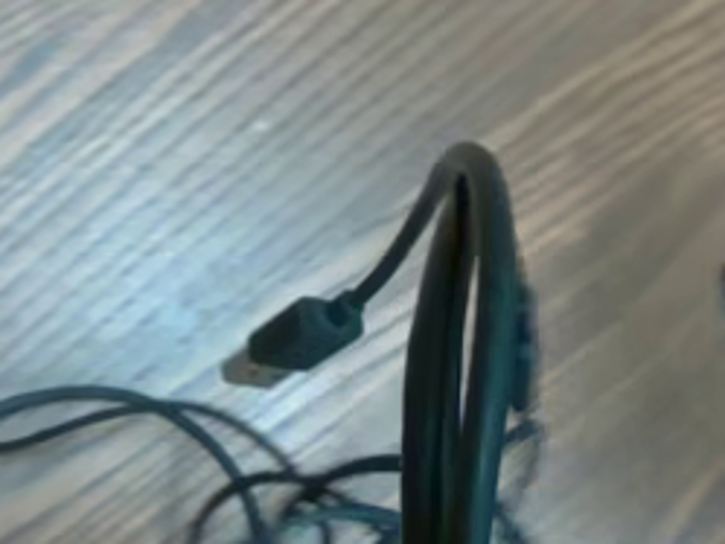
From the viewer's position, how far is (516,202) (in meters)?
0.379

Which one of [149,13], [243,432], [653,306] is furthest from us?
[653,306]

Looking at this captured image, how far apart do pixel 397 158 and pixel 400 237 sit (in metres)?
0.032

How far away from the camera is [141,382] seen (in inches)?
13.14

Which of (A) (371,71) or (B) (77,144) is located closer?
(B) (77,144)

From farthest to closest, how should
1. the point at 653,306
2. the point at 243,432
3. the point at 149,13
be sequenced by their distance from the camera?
1. the point at 653,306
2. the point at 149,13
3. the point at 243,432

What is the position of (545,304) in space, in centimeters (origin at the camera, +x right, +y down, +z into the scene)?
(7.4, 1.3, 37.3)

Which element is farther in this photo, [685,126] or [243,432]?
[685,126]

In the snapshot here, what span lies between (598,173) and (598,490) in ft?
0.427

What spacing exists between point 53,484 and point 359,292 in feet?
0.403

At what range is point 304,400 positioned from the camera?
345mm

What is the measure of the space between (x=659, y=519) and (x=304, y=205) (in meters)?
0.188

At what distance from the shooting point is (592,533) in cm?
36.0

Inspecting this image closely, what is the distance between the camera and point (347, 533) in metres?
0.339

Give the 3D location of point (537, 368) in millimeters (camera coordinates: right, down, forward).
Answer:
(69, 38, 368)

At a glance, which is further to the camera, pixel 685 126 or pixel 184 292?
pixel 685 126

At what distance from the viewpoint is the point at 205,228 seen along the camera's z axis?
0.349m

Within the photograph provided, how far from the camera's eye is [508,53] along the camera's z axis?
1.281 ft

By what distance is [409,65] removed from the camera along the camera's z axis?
380mm

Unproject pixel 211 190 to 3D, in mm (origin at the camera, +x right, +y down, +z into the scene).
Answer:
(-54, -29, 352)

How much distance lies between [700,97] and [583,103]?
0.057 m

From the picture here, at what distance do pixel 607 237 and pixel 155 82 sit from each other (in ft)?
0.611

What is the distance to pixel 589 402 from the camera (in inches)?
14.56
